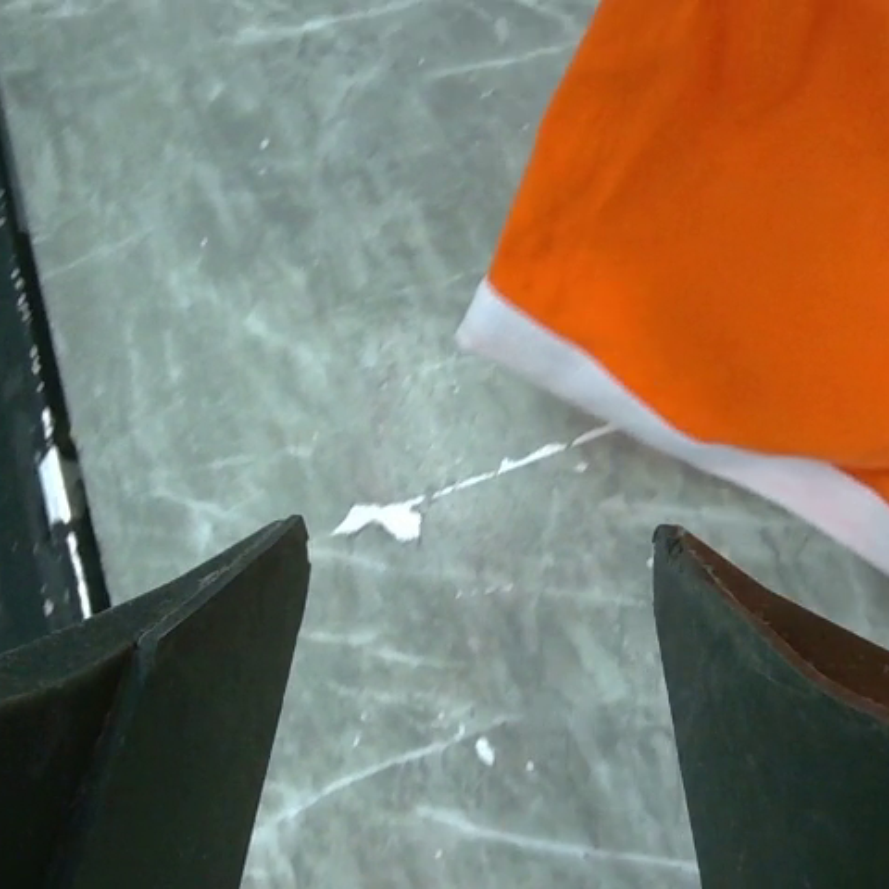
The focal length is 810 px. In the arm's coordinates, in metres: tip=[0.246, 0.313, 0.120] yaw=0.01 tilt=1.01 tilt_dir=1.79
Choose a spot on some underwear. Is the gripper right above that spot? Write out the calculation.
Underwear: at (886, 260)
Going straight down, the gripper lands at: (600, 536)
Offset right in the image ≈ 0.081 m
Offset up in the image ≈ 0.068 m
Image right, in the arm's axes = (cos(yaw), sin(yaw)) = (cos(0.01), sin(0.01)) = (1.000, 0.010)
Image up, in the arm's axes = (-sin(yaw), cos(yaw)) = (-0.010, 1.000)
Move = offset right * image right + offset up * image up = 0.081 * (1.000, 0.010) + 0.068 * (-0.010, 1.000) = (0.080, 0.069) m
Target = tip + move = (0.246, 0.313) + (0.080, 0.069) = (0.326, 0.382) m
Distance to move = sqrt(0.080^2 + 0.069^2) = 0.106 m
Lined up (within 0.02 m)? 0.106 >= 0.02, so no
